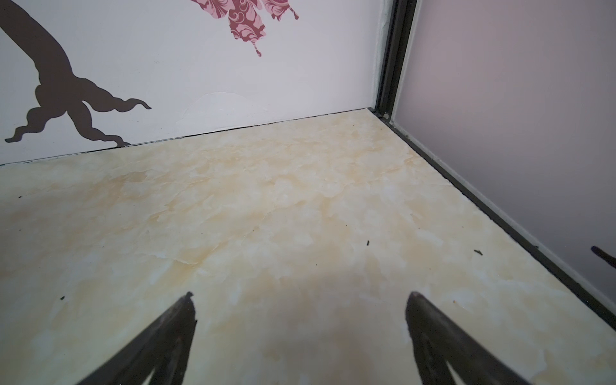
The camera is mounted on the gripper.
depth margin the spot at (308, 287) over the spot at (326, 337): 29 mm
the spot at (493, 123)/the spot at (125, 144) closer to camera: the spot at (493, 123)
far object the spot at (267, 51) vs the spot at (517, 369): the spot at (267, 51)
